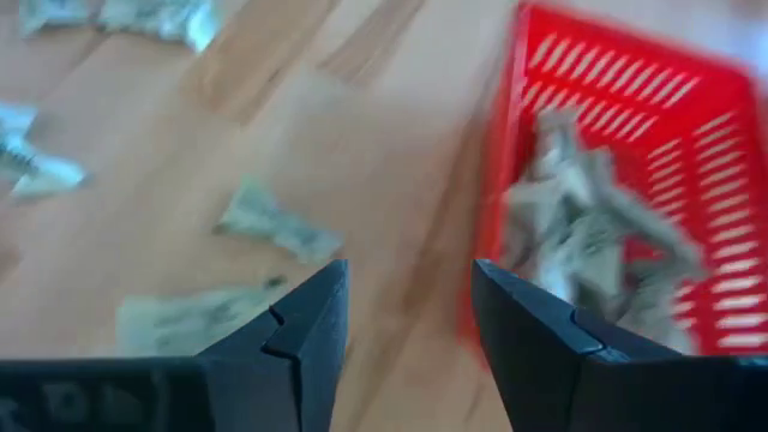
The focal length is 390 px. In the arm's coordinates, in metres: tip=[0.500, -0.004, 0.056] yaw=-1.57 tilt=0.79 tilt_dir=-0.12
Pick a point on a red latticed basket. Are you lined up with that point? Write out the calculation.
Red latticed basket: pixel (665, 101)
Spot straight below the gripper: (389, 318)
Offset right in the picture ≈ 0.132 m
Offset up in the picture ≈ 0.100 m
Picture right, in the arm's axes = (cos(yaw), sin(yaw)) = (cos(-1.57), sin(-1.57)) = (0.001, -1.000)
Picture up, in the arm's axes = (-sin(yaw), cos(yaw)) = (1.000, 0.001)
Move = offset right × picture right + offset up × picture up = 0.132 × (0.001, -1.000) + 0.100 × (1.000, 0.001) = (0.100, -0.132) m
New position = tip + move = (0.500, -0.004) + (0.100, -0.132) = (0.600, -0.136) m
Length of the move = √(0.100² + (-0.132)²) = 0.166 m
Lined up (within 0.02 m)? 0.166 ≥ 0.02, so no
